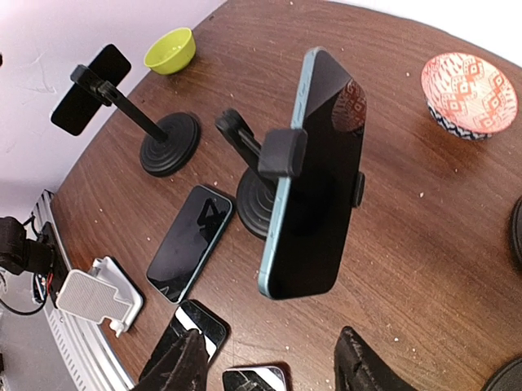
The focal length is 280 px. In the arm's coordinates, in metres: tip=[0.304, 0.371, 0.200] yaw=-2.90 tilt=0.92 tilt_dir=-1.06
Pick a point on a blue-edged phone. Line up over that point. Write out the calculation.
Blue-edged phone: pixel (313, 171)
Spot straight below the gripper: (330, 326)
Offset right in the picture ≈ 0.017 m, ignoring height (the point only appears left of the landing spot because of the viewpoint)
Offset up in the picture ≈ 0.083 m
Picture right, in the arm's axes = (cos(yaw), sin(yaw)) = (cos(-2.90), sin(-2.90)) = (-0.971, -0.239)
Picture up, in the arm's axes = (-sin(yaw), cos(yaw)) = (0.239, -0.971)
Move = offset right × picture right + offset up × picture up = 0.017 × (-0.971, -0.239) + 0.083 × (0.239, -0.971) = (0.003, -0.085) m
Target = tip + move = (0.304, 0.371) + (0.003, -0.085) = (0.307, 0.286) m
Length of the move = √(0.003² + (-0.085)²) = 0.085 m
Already lined up (within 0.02 m)? 0.085 ≥ 0.02, so no
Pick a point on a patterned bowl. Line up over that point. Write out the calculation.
Patterned bowl: pixel (469, 94)
Spot straight below the gripper: (330, 326)
Offset right in the picture ≈ 0.216 m
Offset up in the picture ≈ 0.235 m
Picture right, in the arm's axes = (cos(yaw), sin(yaw)) = (cos(-2.90), sin(-2.90)) = (-0.971, -0.239)
Picture up, in the arm's axes = (-sin(yaw), cos(yaw)) = (0.239, -0.971)
Move = offset right × picture right + offset up × picture up = 0.216 × (-0.971, -0.239) + 0.235 × (0.239, -0.971) = (-0.154, -0.280) m
Target = tip + move = (0.304, 0.371) + (-0.154, -0.280) = (0.150, 0.091) m
Length of the move = √((-0.154)² + (-0.280)²) = 0.320 m
Already lined up (within 0.02 m)? 0.320 ≥ 0.02, so no
